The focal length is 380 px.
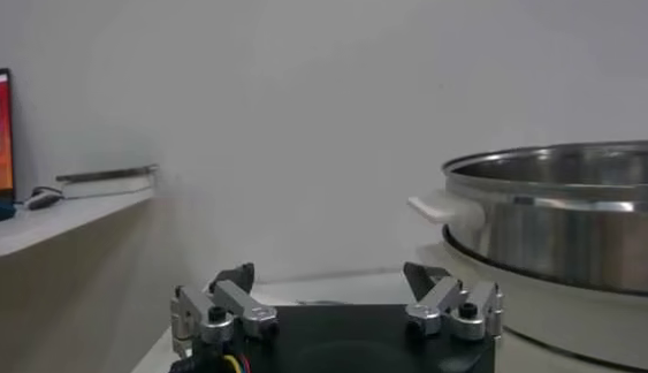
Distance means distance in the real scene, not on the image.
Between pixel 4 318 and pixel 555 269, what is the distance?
38.68 inches

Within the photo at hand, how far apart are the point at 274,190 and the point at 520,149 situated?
403 millimetres

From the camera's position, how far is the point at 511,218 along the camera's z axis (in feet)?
0.956

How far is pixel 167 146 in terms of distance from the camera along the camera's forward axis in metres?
0.685

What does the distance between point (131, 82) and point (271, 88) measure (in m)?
0.255

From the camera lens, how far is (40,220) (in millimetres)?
470

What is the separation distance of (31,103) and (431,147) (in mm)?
737

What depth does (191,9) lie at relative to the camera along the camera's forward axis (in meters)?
0.641

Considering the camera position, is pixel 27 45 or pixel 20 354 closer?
pixel 27 45

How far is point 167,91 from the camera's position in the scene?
26.25 inches

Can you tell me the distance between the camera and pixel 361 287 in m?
0.659

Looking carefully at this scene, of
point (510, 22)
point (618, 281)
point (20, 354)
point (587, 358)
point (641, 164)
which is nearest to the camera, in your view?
point (618, 281)

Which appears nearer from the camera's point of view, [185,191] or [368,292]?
[368,292]

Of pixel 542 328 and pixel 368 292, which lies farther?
pixel 368 292

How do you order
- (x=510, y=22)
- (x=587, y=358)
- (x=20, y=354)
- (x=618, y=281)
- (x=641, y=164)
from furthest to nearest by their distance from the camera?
(x=20, y=354), (x=510, y=22), (x=641, y=164), (x=587, y=358), (x=618, y=281)

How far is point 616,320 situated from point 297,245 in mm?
512

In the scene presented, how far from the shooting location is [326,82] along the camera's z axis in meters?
0.656

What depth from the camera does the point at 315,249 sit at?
71.1cm

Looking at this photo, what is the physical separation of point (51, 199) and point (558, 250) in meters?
0.681

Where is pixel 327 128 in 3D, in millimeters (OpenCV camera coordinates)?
(5, -103, 670)

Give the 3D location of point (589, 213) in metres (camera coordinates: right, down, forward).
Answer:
(0.177, 0.018, 0.256)

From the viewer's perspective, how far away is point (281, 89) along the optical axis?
2.166 feet

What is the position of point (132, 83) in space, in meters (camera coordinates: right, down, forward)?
(-0.346, -0.186, 0.666)
